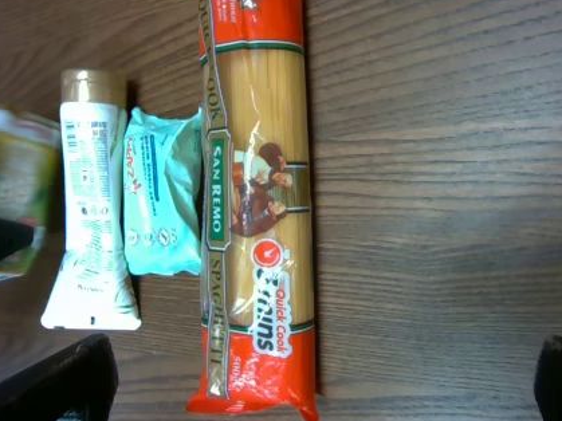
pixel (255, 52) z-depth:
27.4 centimetres
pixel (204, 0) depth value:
28.3 centimetres
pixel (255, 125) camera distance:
27.6 centimetres
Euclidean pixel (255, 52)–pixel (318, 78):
4.8 centimetres
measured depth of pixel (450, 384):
26.2 centimetres
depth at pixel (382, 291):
28.0 centimetres
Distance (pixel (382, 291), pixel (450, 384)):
6.9 centimetres
